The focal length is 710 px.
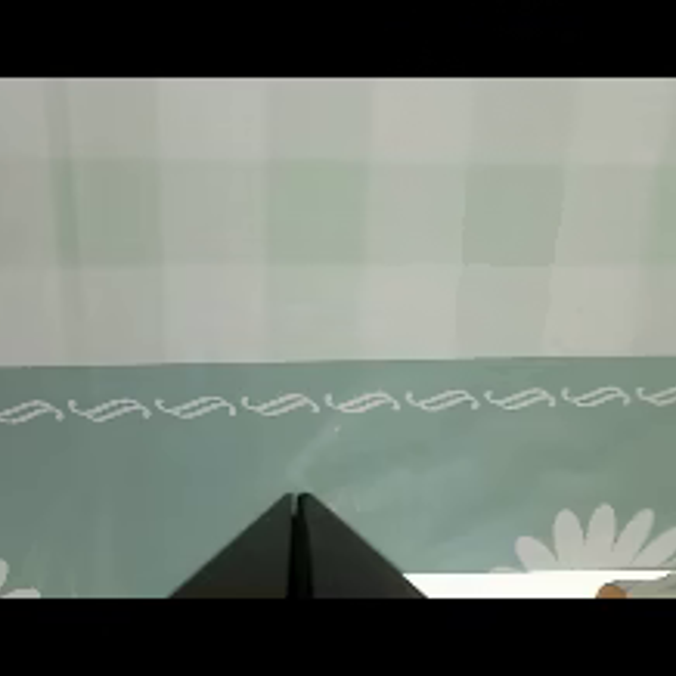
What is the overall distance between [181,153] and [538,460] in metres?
0.214

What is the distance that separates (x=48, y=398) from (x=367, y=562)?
0.196 metres

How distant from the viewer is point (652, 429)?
351 mm

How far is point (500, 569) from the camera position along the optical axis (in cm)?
35.5

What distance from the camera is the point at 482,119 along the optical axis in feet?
0.977

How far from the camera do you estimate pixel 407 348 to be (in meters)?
0.318

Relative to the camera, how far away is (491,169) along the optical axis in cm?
30.4

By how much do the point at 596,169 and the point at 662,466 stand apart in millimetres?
150

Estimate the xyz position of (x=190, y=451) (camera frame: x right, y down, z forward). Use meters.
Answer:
(-0.065, 0.050, 0.310)

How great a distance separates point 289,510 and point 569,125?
21.0 cm

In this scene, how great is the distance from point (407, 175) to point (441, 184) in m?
0.015

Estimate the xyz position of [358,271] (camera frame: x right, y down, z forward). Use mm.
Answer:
(8, -28, 304)

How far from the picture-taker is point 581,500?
354 mm

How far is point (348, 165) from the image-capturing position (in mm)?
292

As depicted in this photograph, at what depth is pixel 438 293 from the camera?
0.314m

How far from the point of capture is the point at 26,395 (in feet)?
0.953

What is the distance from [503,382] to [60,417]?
7.78 inches

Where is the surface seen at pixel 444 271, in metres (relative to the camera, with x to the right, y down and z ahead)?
(0.046, -0.029, 0.312)
